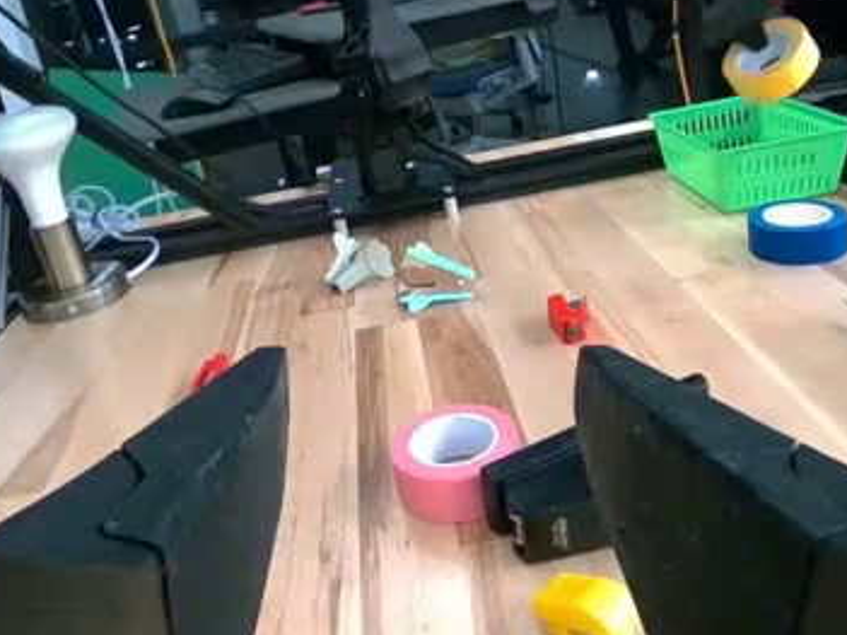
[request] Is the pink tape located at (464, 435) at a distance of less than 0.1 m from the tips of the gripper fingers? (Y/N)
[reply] N
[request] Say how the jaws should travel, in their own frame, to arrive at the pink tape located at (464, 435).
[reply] right: 0.033 m, down: 0.159 m and forward: 0.222 m
